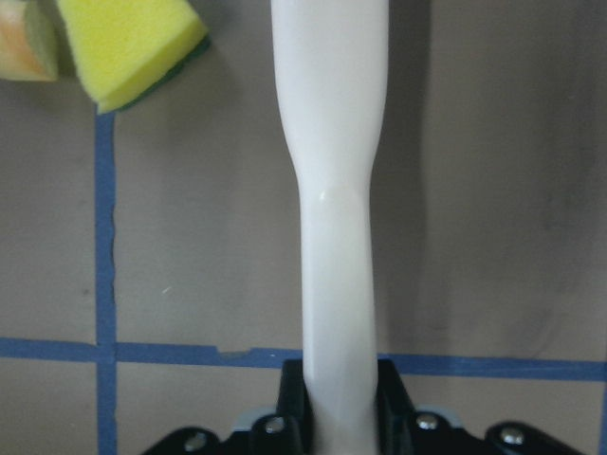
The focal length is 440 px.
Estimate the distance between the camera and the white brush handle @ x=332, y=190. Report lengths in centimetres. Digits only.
14.2
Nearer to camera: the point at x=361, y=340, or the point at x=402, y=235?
point at x=361, y=340
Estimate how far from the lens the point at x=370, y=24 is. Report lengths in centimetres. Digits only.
14.2
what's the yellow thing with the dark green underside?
a scrubbing sponge
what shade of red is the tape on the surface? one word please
blue
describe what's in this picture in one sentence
a black gripper holds a smooth white handle-like object above a greyish surface marked with tape lines, with a sponge and part of a pale rounded object in the top left corner.
